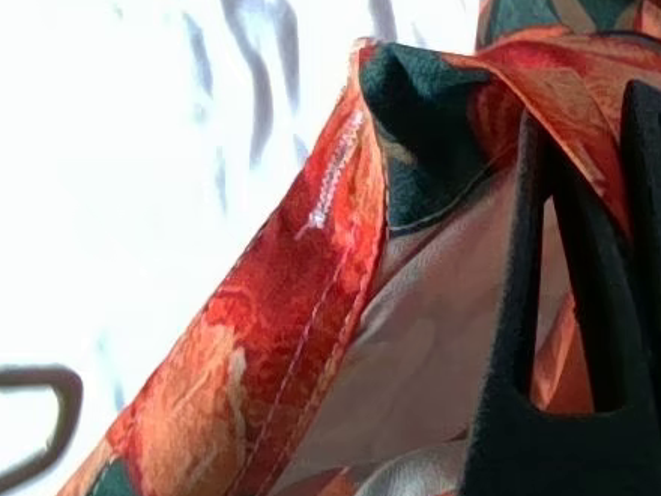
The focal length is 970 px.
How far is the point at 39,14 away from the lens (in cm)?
60.2

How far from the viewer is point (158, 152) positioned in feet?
1.842

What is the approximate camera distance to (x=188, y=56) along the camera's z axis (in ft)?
1.713

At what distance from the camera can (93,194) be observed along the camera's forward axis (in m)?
0.612

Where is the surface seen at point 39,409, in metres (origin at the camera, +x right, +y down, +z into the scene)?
(-0.189, 0.106, 0.723)

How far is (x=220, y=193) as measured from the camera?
53.4 cm

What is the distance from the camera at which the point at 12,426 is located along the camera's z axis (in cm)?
75.3

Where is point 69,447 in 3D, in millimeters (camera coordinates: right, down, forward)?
(-168, 130, 715)

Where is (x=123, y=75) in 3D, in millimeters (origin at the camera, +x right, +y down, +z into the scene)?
(-111, -96, 565)

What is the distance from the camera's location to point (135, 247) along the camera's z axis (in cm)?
59.8

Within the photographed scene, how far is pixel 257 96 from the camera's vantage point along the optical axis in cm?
49.4

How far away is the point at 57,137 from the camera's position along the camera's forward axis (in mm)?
623
